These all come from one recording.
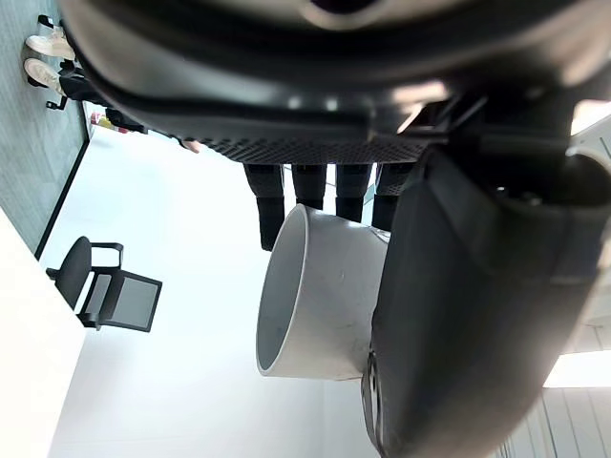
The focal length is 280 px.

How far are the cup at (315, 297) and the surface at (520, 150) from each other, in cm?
7.2 cm

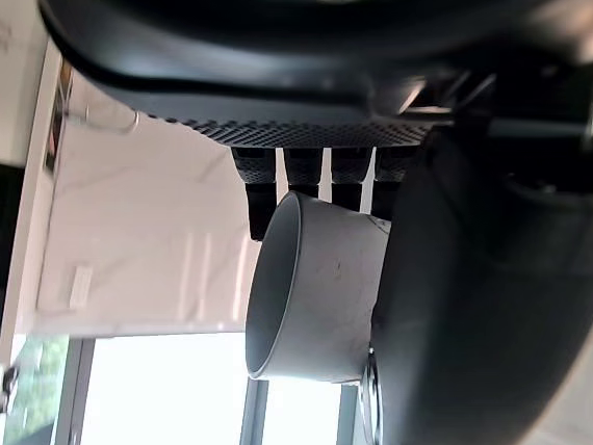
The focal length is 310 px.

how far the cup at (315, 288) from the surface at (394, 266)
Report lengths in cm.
4.4 cm

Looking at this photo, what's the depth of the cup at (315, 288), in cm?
10.3 cm

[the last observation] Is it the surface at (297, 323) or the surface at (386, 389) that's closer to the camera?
the surface at (386, 389)

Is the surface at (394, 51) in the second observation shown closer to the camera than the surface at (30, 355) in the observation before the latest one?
yes

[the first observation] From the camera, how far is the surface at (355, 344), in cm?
10.3 cm

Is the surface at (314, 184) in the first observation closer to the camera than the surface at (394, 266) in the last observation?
no

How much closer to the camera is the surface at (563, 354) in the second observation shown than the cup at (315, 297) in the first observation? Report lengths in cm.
5.3 cm

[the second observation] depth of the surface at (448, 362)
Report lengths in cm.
5.3 cm

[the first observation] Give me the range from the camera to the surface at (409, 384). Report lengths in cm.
6.3 cm

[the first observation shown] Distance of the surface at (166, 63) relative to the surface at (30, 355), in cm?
78.8 cm

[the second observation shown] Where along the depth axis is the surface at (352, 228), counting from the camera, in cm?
11.4 cm

